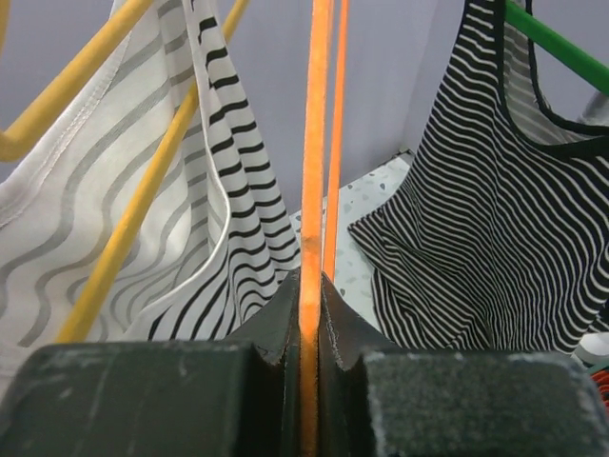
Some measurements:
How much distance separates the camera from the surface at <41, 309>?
13.0 centimetres
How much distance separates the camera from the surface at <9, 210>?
11.7 centimetres
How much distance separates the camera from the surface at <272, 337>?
8.2 centimetres
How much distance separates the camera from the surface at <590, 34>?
35.2 centimetres
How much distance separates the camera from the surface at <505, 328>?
38.5 centimetres
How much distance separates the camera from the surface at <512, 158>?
32.0 centimetres
